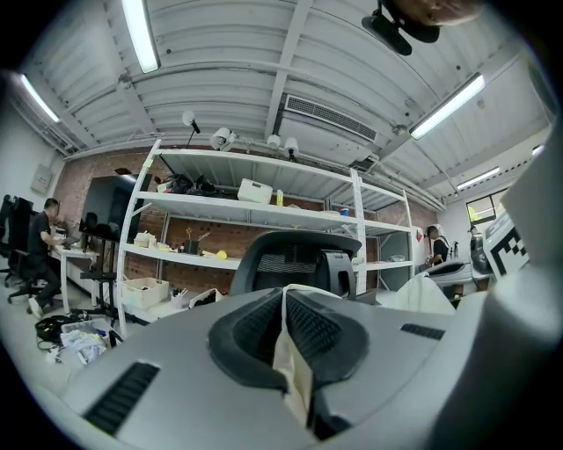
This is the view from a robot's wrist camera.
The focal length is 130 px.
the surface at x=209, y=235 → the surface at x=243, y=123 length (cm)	163
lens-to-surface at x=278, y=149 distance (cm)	168
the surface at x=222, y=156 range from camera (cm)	94
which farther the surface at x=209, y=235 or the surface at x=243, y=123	surface at x=243, y=123
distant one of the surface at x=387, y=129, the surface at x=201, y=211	surface at x=387, y=129
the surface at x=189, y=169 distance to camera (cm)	114
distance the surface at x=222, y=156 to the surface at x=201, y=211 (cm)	51
